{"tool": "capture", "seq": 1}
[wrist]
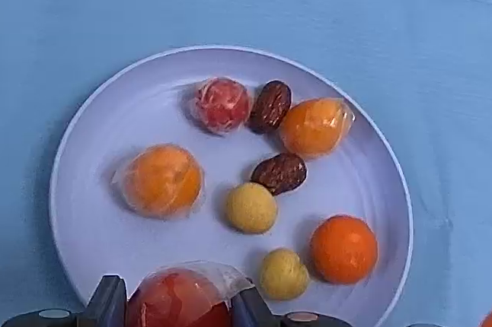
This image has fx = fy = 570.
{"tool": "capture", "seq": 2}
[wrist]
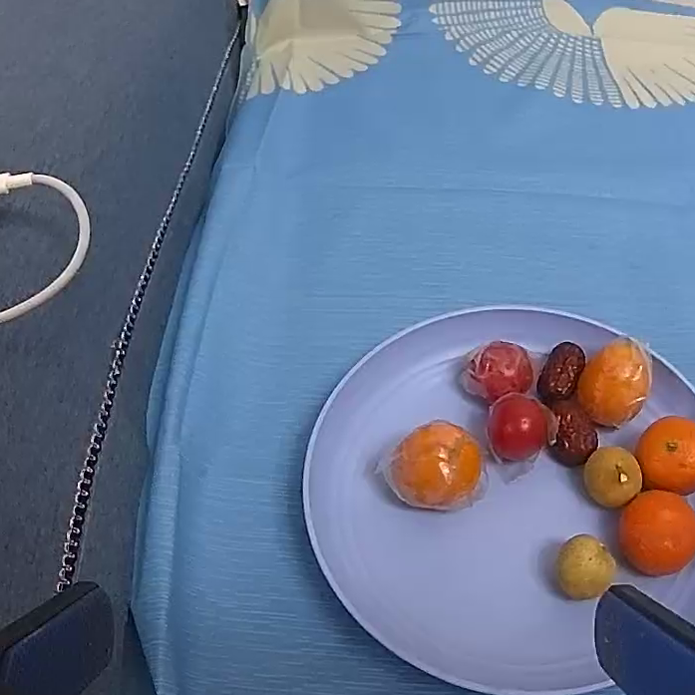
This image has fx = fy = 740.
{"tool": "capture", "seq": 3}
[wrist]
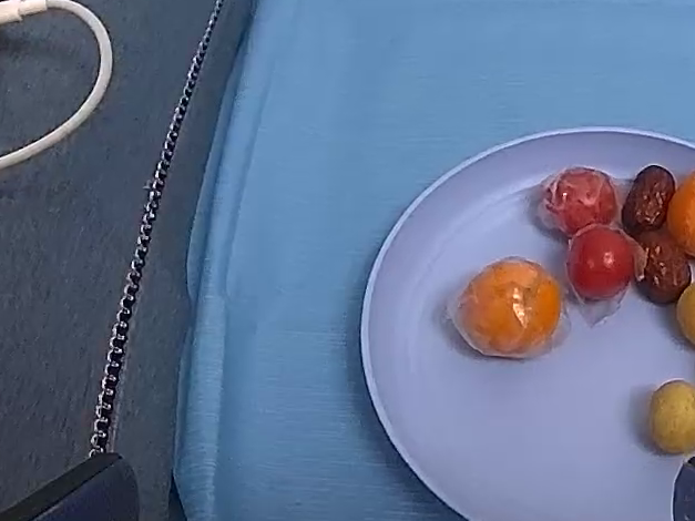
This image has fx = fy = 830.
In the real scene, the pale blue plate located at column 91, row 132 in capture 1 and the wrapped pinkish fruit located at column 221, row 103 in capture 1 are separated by 7.4cm, point to point.
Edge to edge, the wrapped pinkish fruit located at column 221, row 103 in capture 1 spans 3.4cm.
